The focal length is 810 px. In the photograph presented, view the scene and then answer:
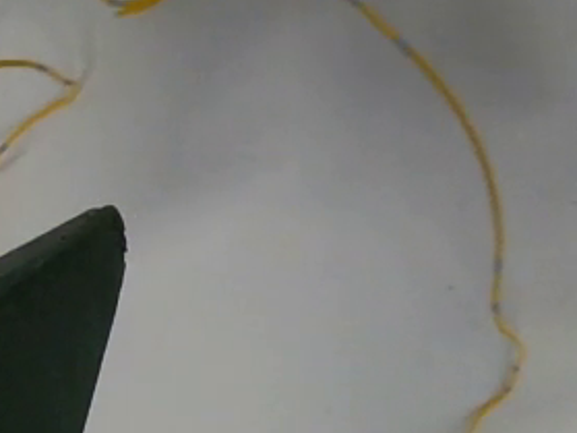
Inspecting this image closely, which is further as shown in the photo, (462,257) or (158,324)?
(158,324)

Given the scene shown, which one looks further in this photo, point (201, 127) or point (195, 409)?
point (195, 409)

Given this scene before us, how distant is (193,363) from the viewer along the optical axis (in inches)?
10.09

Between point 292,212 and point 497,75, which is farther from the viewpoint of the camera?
point 292,212

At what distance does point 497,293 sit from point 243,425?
0.11 meters

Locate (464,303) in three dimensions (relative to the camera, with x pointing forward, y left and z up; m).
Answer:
(0.200, -0.043, -0.021)

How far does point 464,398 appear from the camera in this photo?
22.7 centimetres

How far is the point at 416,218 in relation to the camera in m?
0.19

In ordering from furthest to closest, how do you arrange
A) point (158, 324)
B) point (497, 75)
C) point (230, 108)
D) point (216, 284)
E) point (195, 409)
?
point (195, 409) → point (158, 324) → point (216, 284) → point (230, 108) → point (497, 75)

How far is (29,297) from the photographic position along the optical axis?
11.4 centimetres

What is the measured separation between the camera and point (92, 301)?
5.43 inches

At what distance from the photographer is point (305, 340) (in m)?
0.23

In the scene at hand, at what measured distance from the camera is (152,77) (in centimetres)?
18.4

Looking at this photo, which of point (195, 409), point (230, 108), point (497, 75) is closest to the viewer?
point (497, 75)

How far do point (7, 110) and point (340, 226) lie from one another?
0.09 metres

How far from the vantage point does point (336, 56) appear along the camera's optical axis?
164 millimetres

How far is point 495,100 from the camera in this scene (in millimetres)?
158

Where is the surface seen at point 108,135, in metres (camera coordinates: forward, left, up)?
(0.201, 0.044, 0.020)

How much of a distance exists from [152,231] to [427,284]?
7.4cm

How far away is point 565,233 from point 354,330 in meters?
0.07

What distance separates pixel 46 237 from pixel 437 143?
3.19 inches

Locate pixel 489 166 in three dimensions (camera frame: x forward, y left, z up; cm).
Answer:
(17.0, -4.2, 1.0)

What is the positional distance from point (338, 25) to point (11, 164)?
106 mm
